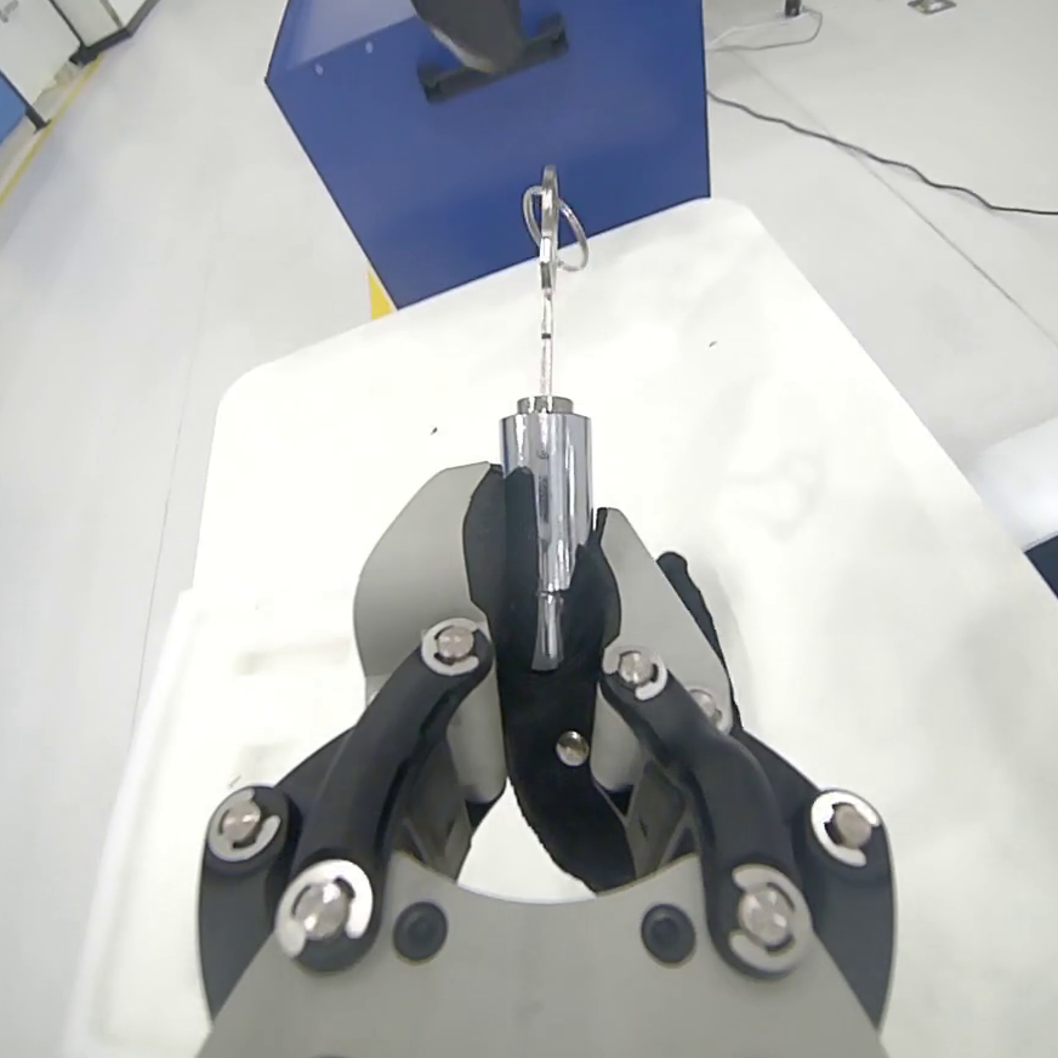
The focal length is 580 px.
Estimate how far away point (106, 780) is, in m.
1.122
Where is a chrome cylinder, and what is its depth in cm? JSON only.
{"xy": [544, 434], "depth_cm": 11.4}
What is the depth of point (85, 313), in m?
2.145
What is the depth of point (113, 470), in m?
1.614
